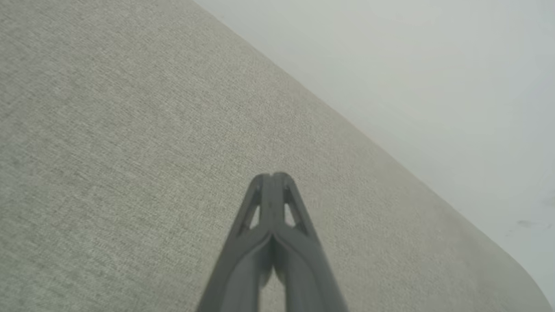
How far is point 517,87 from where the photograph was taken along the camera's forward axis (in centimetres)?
61.0

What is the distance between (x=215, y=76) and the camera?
32.1 cm

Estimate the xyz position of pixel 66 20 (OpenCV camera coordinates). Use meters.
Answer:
(-0.153, -0.099, 0.245)

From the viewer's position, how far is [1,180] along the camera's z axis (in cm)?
15.6

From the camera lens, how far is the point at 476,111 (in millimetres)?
650

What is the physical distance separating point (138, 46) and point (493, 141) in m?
0.699

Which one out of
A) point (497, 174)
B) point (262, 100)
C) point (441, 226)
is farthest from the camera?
point (497, 174)

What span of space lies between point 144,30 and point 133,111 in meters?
0.108

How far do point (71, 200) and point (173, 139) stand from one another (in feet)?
0.264

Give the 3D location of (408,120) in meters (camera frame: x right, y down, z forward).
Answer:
(0.268, -0.074, 0.679)

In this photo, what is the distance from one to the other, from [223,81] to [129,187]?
0.161m

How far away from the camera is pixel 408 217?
0.389m

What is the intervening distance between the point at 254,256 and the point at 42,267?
0.125 metres

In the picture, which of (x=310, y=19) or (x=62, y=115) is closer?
(x=62, y=115)

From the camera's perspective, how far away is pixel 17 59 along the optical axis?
20.0 centimetres

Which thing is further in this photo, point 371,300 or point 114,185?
point 371,300

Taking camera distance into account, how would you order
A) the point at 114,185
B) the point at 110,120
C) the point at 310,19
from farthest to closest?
the point at 310,19 > the point at 110,120 > the point at 114,185

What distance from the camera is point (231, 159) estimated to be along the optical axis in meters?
0.261

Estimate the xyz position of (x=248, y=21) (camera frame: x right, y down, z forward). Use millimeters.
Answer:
(-52, -242, 606)

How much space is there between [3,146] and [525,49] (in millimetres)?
726

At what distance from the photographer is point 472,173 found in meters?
0.737

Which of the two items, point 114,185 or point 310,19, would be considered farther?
point 310,19

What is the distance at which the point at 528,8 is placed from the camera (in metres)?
0.532
